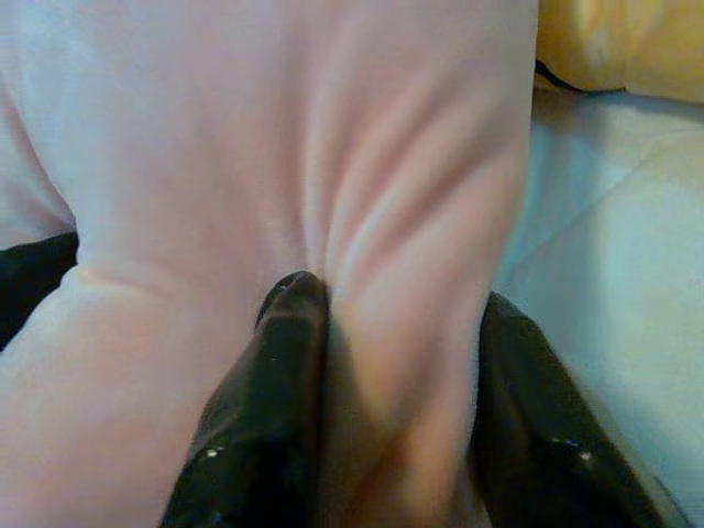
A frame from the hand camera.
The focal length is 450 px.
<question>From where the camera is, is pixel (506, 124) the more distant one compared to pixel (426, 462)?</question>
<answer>Yes</answer>
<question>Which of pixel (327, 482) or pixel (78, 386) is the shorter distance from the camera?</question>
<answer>Pixel (327, 482) sits closer.</answer>
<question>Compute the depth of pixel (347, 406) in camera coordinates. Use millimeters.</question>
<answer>I'd say 72 mm.</answer>
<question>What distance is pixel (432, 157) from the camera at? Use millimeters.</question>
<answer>It's roughly 89 mm from the lens.</answer>
